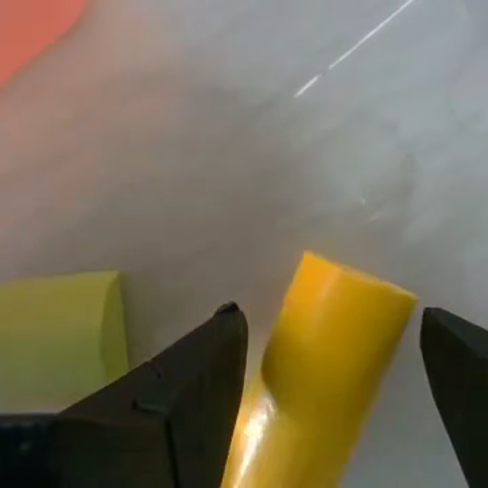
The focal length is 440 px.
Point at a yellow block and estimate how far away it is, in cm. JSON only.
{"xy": [344, 312], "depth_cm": 10.4}
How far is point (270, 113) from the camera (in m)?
0.133
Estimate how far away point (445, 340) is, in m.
0.092
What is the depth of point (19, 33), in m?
0.124
